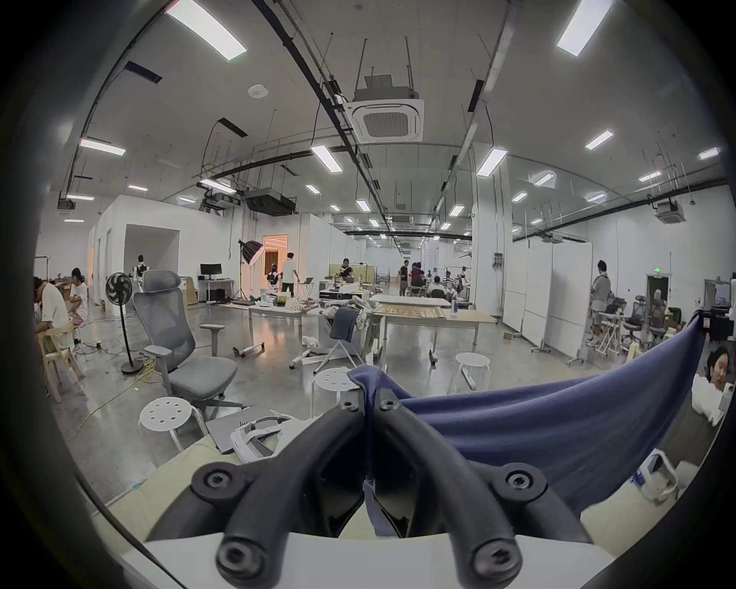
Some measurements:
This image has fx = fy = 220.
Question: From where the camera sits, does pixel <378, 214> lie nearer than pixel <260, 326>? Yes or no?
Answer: No.

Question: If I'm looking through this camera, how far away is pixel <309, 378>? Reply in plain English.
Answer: Pixel <309, 378> sits about 212 centimetres away.

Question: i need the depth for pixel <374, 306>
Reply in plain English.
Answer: I'd say 223 centimetres.

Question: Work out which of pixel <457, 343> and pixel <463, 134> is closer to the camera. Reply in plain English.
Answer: I'd say pixel <457, 343>.

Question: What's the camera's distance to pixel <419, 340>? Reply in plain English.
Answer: 382 centimetres, roughly.

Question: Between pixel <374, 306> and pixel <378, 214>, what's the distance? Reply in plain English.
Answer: It's about 596 centimetres.

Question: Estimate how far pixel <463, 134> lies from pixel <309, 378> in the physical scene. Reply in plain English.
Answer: My estimate is 643 centimetres.

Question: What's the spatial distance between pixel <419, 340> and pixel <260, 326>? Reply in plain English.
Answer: Estimated: 323 centimetres.

